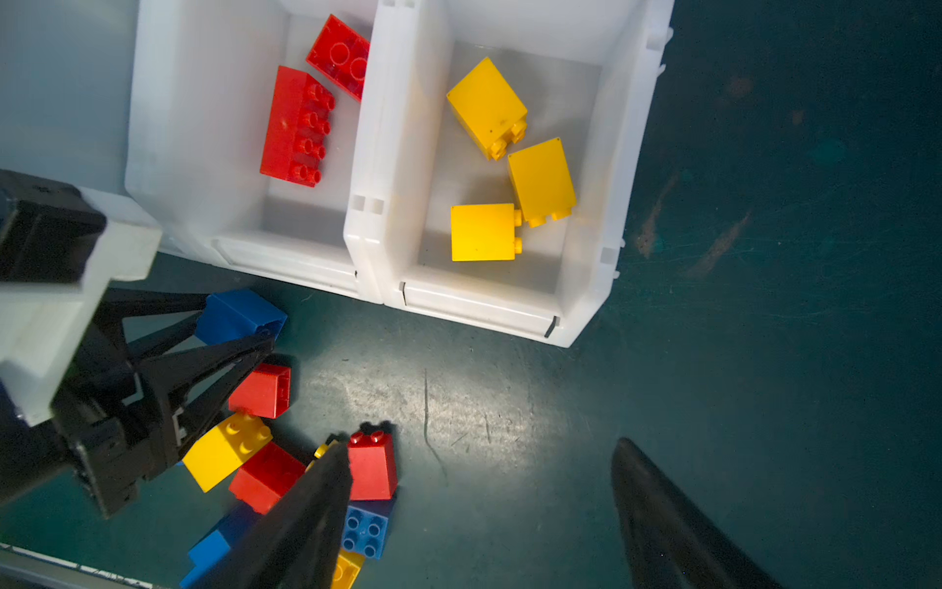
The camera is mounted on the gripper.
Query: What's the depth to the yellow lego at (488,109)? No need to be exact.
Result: 20 cm.
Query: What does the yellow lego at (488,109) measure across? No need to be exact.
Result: 3 cm.
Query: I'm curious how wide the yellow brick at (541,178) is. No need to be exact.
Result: 3 cm.
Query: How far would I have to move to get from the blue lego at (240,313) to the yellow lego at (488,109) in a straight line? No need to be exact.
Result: 21 cm.
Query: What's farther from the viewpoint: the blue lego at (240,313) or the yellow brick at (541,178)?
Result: The blue lego.
